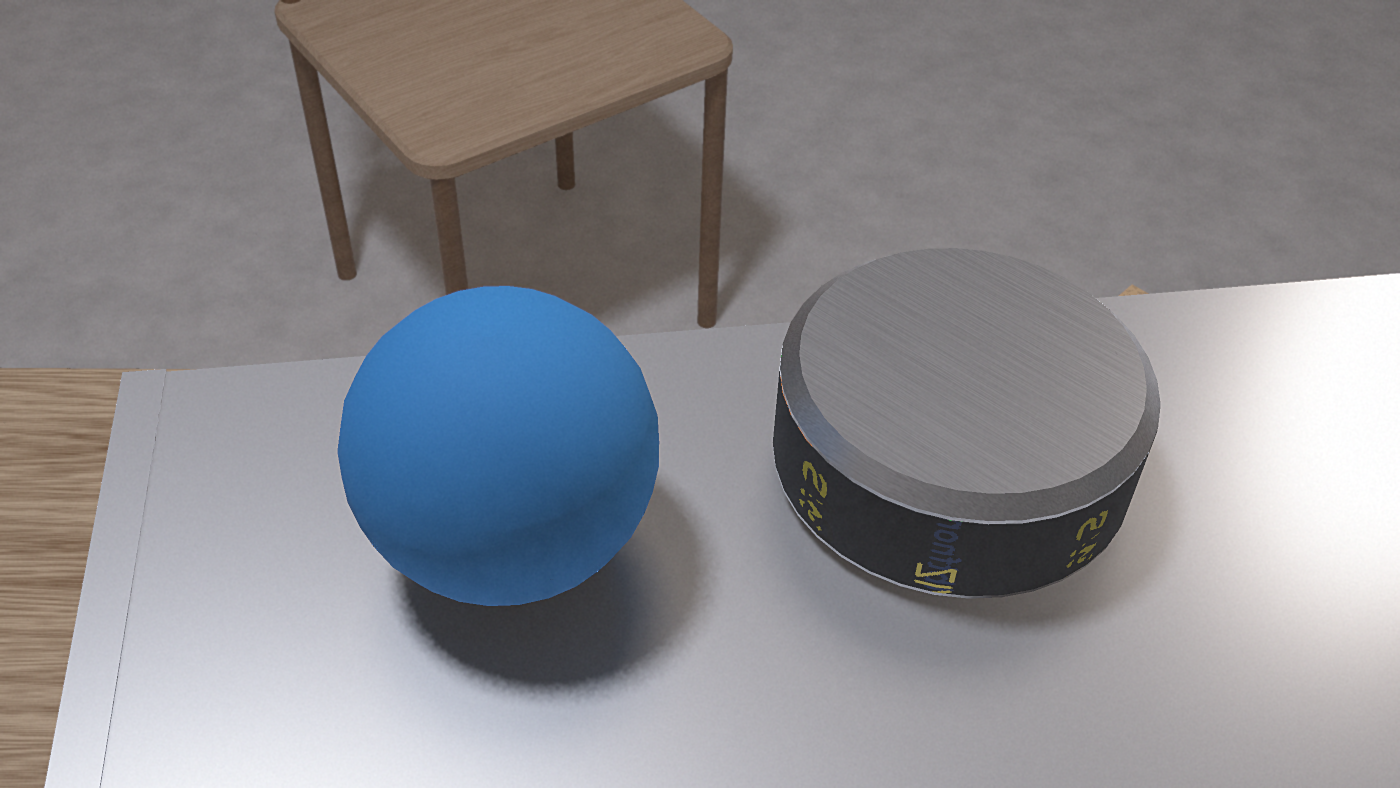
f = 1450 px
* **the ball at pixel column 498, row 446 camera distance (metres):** 0.272
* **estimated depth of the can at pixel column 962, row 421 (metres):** 0.311
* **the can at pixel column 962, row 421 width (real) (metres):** 0.081
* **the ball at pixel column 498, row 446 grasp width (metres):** 0.064
